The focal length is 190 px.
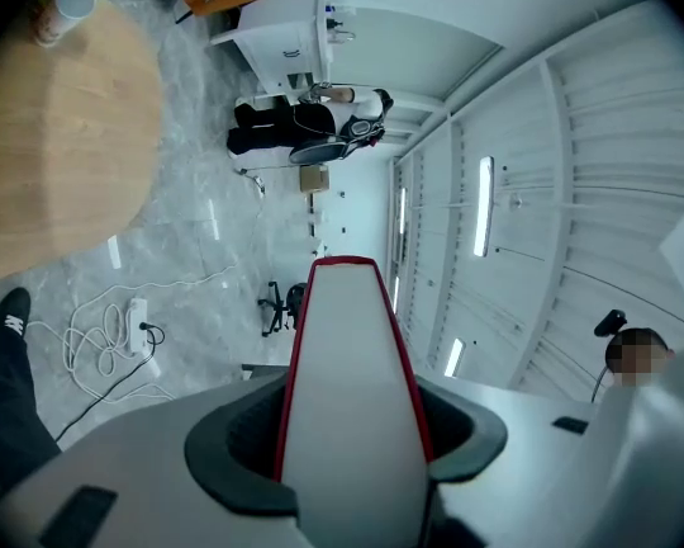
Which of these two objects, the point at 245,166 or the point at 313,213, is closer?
the point at 245,166

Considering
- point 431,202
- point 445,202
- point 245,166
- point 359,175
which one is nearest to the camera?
point 245,166

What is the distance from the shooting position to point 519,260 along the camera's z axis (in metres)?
1.60

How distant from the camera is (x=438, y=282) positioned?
3.12 meters

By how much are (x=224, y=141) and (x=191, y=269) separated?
1005mm

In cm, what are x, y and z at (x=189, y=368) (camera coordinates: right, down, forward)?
(-87.4, 52.4, 85.1)

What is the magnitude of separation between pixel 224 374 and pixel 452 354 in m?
2.81

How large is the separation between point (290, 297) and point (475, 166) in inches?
119.94

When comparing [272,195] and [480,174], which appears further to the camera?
[272,195]

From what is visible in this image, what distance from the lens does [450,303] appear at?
9.890 ft

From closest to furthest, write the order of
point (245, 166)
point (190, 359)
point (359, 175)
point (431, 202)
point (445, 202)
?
point (190, 359), point (245, 166), point (445, 202), point (431, 202), point (359, 175)

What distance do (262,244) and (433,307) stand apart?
323.4 cm

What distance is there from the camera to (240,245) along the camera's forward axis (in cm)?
158.4

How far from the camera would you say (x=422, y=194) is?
12.591 feet

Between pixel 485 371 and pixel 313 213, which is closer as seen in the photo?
pixel 485 371

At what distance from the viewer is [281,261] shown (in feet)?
8.26

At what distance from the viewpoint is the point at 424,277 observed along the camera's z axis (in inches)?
155.67

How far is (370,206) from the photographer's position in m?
4.85

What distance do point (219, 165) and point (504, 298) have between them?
10.017 feet

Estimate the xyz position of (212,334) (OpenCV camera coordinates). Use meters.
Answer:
(-0.884, 0.398, 1.125)

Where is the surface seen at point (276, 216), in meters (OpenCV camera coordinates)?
(-0.921, -0.821, 2.602)

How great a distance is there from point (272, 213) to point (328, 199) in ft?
8.78

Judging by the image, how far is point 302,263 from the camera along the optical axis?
8.276 ft
